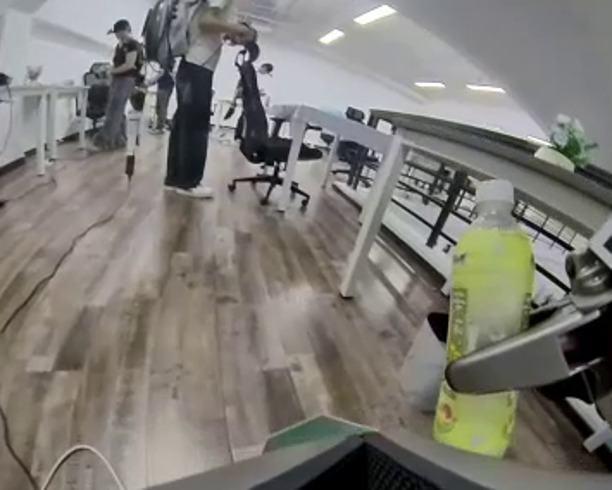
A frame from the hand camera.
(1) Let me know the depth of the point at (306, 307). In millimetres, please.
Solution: Around 982 millimetres.
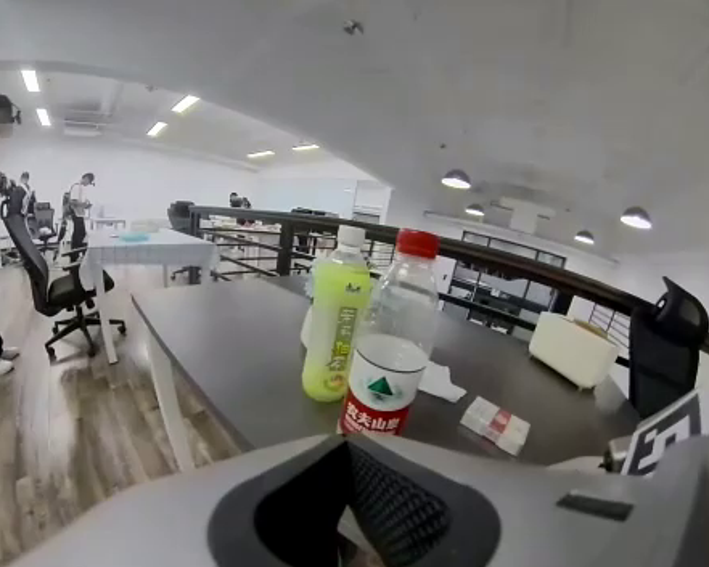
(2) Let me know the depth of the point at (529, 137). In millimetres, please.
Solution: Around 3050 millimetres.
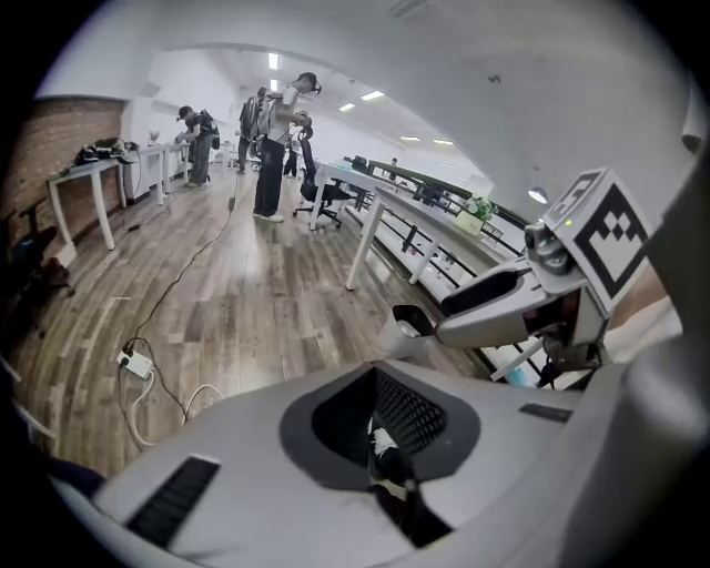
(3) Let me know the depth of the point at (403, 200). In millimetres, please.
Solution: Around 708 millimetres.
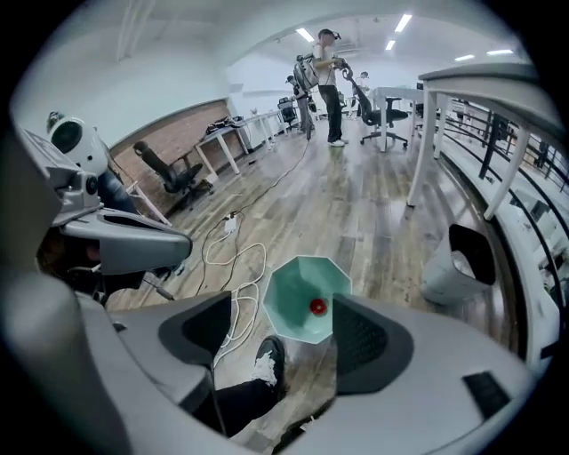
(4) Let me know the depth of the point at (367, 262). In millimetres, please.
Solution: Around 561 millimetres.
